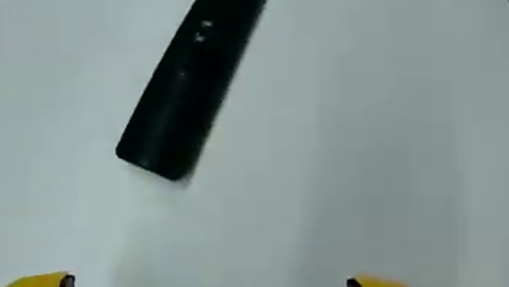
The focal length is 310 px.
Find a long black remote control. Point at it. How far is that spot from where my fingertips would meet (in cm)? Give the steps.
Where the fingertips would meet: at (208, 245), depth ≈ 12.4 cm
Long black remote control: at (162, 140), depth ≈ 15.7 cm
Forward = object depth - fingertip depth = 15.7 - 12.4 = 3.3 cm
Right of the fingertips ≈ -2.5 cm
Down from the fingertips ≈ -4.3 cm
Total distance = √(forward² + right² + down²) = √(3.3² + (-2.5)² + (-4.3)²) = 6.0 cm
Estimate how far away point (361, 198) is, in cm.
15.4
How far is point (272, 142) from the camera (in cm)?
16.8
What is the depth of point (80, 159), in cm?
17.0
